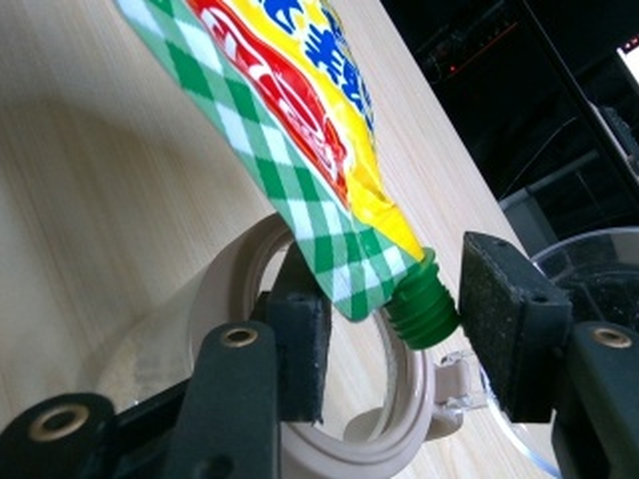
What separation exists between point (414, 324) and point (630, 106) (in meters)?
1.803

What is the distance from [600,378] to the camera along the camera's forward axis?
0.058m

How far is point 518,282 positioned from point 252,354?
4.8cm

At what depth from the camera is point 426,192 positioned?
0.426 m

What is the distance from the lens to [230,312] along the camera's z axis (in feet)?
0.280

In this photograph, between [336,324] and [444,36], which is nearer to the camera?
[336,324]

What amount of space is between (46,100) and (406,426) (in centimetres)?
20.4

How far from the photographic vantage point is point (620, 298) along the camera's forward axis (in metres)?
0.133

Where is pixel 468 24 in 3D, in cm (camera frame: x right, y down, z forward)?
(66.3, -95.7, 187.1)

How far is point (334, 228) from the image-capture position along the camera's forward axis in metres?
0.080

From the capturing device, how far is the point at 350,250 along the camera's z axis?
82 mm

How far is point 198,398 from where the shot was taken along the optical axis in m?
0.057

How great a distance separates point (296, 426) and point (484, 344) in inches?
1.61

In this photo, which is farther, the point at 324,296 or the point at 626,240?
the point at 626,240

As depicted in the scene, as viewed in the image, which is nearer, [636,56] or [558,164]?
[636,56]

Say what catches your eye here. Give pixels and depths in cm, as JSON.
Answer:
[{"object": "beige-rimmed jar", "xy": [226, 300], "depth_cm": 8.6}]

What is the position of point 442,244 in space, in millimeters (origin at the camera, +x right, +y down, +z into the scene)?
(115, 5, 396)

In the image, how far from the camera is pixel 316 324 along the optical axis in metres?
0.076
